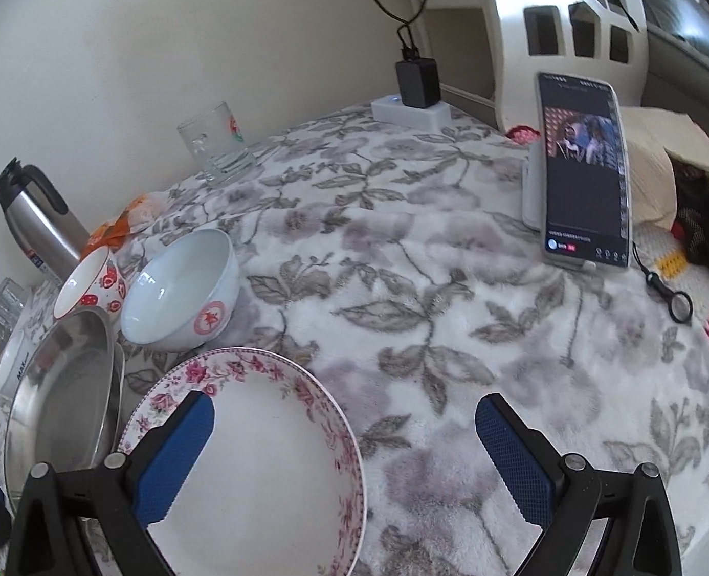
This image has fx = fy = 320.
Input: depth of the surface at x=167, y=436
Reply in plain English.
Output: About 7.3 cm from the camera.
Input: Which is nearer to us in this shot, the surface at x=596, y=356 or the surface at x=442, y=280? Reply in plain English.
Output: The nearer one is the surface at x=596, y=356.
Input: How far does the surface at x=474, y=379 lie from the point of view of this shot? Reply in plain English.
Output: Maybe 16.5 cm.
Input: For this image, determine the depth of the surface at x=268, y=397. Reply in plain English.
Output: Roughly 18.3 cm.
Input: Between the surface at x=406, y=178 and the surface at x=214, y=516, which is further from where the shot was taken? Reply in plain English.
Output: The surface at x=406, y=178, I'd say.
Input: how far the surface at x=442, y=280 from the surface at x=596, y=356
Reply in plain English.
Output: The distance is about 11.9 cm.
